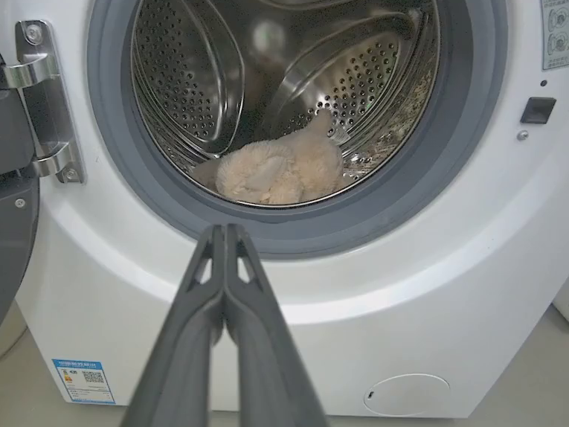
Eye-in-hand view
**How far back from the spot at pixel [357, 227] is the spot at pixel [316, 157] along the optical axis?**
That's about 13.6 cm.

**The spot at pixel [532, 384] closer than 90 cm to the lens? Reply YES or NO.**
YES

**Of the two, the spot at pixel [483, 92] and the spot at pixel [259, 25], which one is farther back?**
That would be the spot at pixel [259, 25].

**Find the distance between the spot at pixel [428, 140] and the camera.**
Approximately 37.0 cm.

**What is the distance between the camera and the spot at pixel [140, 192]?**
Approximately 34.1 cm.

